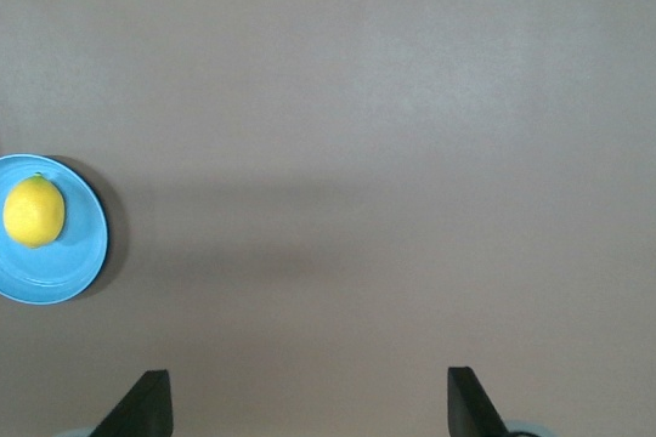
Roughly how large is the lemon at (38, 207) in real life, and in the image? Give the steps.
True span ≈ 7.6 cm
Opposite edges: (10, 236), (58, 189)
Span in pixels = √((58 - 10)² + (236 - 189)²) = 67 px
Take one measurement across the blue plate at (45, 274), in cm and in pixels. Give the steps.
True span ≈ 19.6 cm
Opposite edges: (32, 155), (32, 304)
Span in pixels = 304 - 155 = 149 px
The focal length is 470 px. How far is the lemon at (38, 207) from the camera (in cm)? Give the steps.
Distance from the camera = focal length × true span / span in pixels = 470 × 7.6 / 67 = 53.3 cm
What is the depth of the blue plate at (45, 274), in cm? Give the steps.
Distance from the camera = focal length × true span / span in pixels = 470 × 19.6 / 149 = 61.8 cm
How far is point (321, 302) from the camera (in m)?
0.624
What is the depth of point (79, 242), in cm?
61.2
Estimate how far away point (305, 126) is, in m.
0.586
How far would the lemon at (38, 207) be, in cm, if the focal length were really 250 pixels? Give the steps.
Distance from the camera = focal length × true span / span in pixels = 250 × 7.6 / 67 = 28.4 cm
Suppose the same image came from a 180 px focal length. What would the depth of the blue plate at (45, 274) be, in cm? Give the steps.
Distance from the camera = focal length × true span / span in pixels = 180 × 19.6 / 149 = 23.7 cm
